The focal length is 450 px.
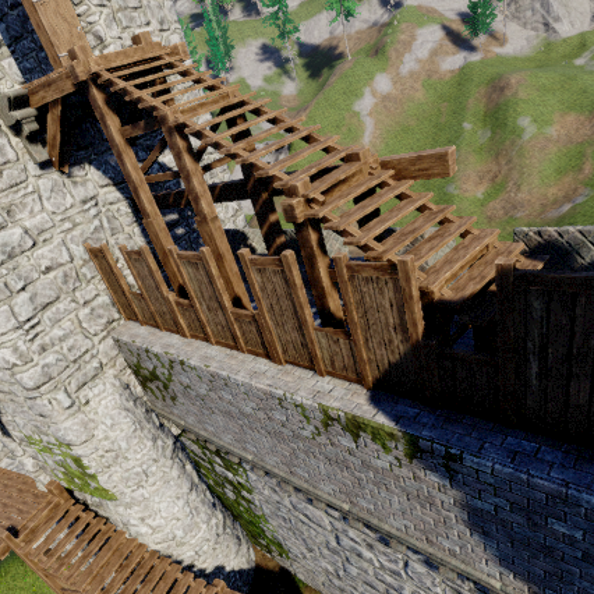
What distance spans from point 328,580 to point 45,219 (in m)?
12.2

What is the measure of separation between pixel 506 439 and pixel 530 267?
2413 mm

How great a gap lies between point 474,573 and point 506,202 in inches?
2020

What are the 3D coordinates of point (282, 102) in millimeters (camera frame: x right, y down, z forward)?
(-2400, -29771, 74812)

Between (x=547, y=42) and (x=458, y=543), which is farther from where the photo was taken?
(x=547, y=42)

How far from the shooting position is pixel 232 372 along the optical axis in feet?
27.0

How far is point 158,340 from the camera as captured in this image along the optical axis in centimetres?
1036

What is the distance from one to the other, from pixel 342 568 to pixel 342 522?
253cm

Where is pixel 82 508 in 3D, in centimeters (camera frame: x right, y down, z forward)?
(-635, 629, 1236)

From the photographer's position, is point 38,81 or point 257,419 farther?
point 38,81

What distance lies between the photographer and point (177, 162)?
8.30 m

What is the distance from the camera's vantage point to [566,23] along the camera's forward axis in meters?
68.8

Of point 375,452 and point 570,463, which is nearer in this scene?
point 570,463

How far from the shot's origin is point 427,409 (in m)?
6.03

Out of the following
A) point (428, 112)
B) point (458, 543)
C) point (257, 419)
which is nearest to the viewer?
point (458, 543)

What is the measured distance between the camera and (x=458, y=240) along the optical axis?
50330mm

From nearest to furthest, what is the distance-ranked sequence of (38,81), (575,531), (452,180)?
(575,531), (38,81), (452,180)

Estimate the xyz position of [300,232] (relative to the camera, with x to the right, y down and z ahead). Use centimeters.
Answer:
(5, -94, 709)

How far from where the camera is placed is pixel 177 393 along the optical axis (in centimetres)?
1059

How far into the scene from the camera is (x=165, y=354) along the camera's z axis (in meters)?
9.78

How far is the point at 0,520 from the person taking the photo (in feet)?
39.7

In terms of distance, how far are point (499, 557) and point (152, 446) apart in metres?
8.99

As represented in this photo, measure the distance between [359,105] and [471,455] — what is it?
6716 centimetres
